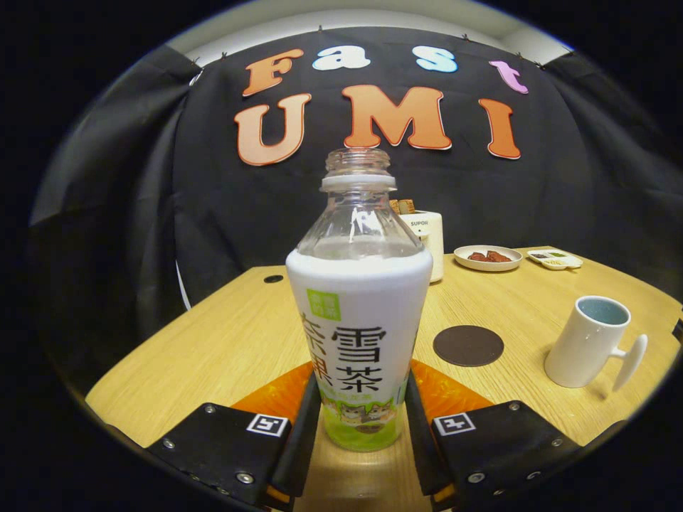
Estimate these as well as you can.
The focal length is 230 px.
How far off is the round dark brown coaster near (x=468, y=345) from whoever took this picture? Answer in a sentence.
The z-distance from the camera to the round dark brown coaster near (x=468, y=345) is 0.239 m.
So which is further, the little white tray near (x=555, y=259) or the wooden table near (x=223, y=341)? Answer in a sentence.
Measured from the camera, the farther of the little white tray near (x=555, y=259) and the wooden table near (x=223, y=341) is the little white tray.
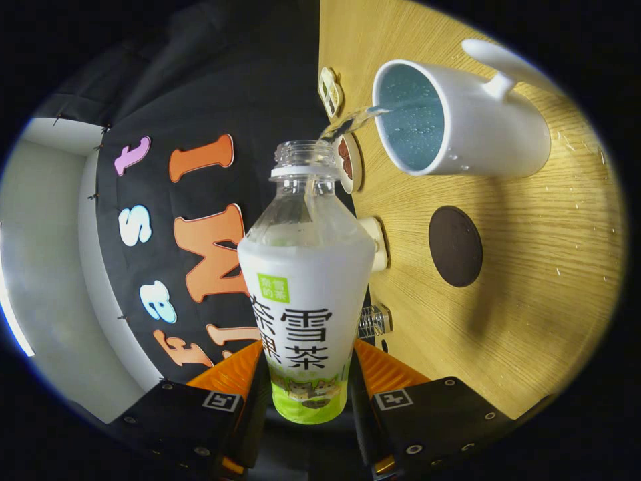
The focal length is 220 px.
How far off is the bottle near (x=306, y=280) from whoever took this picture? Answer in a sentence.
The z-distance from the camera to the bottle near (x=306, y=280) is 0.073 m.
So which is further, pixel (x=192, y=196) or pixel (x=298, y=232)? Answer in a sentence.
Measured from the camera, the farther of pixel (x=192, y=196) and pixel (x=298, y=232) is pixel (x=192, y=196).
